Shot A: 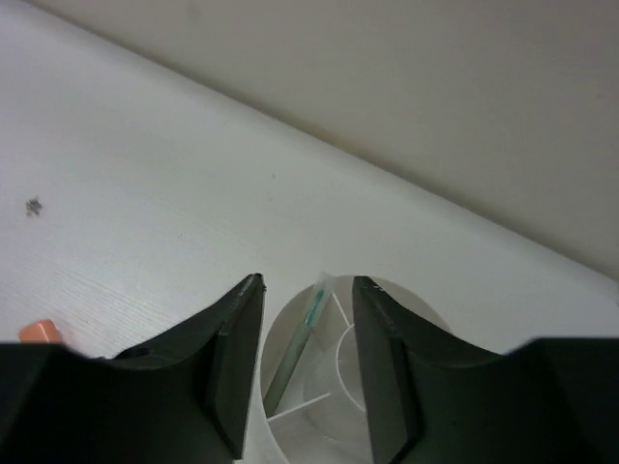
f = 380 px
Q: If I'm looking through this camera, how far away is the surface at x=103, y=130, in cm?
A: 42.1 centimeters
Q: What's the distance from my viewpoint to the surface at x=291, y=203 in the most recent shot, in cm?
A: 42.0 centimeters
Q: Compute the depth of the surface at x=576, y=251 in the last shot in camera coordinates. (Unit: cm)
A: 47.8 centimeters
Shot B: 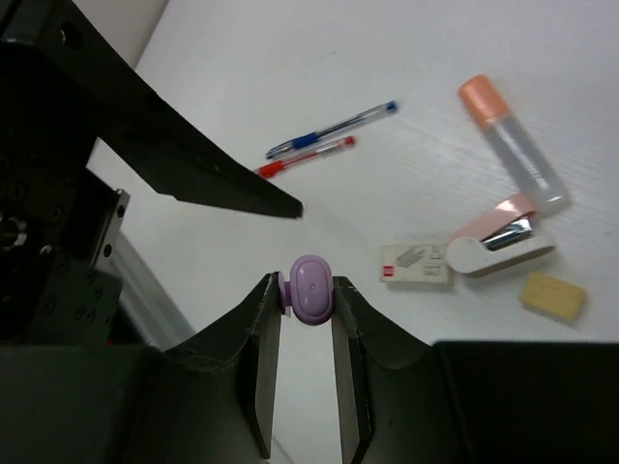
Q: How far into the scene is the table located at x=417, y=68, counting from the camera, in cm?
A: 34.3 centimeters
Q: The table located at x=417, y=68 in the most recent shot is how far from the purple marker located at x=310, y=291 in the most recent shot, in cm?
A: 29.1 centimeters
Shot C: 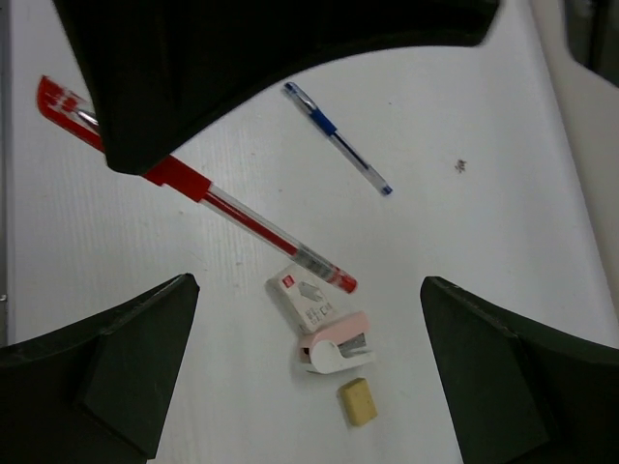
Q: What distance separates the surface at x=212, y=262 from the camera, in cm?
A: 29.6 centimeters
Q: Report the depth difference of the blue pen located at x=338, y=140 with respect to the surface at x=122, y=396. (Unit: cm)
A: 28.3 centimeters
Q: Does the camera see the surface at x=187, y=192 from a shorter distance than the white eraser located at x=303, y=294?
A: yes
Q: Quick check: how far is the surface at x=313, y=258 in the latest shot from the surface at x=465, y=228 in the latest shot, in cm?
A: 31.9 centimeters
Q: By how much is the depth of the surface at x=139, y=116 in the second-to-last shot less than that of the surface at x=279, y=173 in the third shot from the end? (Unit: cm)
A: 30.5 centimeters
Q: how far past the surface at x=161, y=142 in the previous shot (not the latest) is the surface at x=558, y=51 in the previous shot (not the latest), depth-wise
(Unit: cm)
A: 13.3 centimeters
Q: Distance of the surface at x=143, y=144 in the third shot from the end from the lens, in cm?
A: 42.3 centimeters
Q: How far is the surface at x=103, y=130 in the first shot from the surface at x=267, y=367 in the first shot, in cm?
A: 32.6 centimeters
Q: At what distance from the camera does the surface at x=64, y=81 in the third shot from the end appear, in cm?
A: 45.0 centimeters
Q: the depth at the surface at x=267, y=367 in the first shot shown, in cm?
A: 26.6 centimeters
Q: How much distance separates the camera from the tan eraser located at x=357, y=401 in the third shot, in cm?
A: 31.2 centimeters
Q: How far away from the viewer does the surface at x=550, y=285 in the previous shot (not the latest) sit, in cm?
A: 24.0 centimeters
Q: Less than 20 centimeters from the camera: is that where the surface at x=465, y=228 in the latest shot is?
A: no
